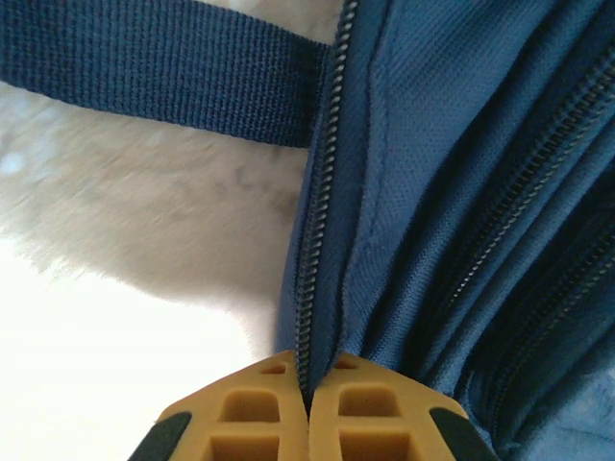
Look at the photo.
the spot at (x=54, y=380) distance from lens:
9.4 cm
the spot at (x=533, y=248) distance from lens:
10.6 cm
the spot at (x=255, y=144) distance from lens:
9.1 cm
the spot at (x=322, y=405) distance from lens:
6.5 cm
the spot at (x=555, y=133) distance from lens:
9.2 cm
